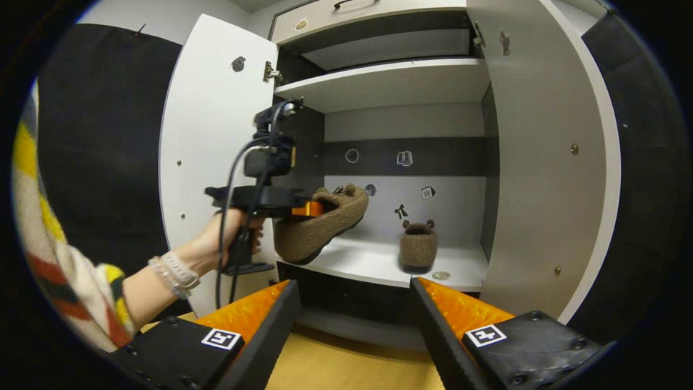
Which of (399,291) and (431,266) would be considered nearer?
(431,266)

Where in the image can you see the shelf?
[379,262]

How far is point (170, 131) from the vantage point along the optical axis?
0.274 m

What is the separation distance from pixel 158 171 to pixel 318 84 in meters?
0.388

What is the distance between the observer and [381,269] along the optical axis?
1.499ft

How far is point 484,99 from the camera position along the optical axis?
0.447 m

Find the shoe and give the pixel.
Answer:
(321, 223)

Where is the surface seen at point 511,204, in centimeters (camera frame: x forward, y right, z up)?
(25.0, 22.5, -1.9)

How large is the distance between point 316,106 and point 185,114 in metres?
0.418

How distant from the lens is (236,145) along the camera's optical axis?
40.8 cm

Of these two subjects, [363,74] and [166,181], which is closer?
[166,181]

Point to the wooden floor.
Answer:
(335, 382)

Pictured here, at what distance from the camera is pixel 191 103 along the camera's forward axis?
0.298 m

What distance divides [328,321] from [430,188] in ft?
1.604

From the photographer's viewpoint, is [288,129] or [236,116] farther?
[288,129]

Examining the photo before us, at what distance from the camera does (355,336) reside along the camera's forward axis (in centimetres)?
41.6

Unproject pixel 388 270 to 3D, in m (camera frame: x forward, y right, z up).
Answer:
(0.453, 0.088, -0.183)

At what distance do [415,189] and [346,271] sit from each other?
340 mm

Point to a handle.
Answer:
(358,1)

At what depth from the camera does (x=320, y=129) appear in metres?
0.713

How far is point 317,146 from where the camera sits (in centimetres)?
70.9
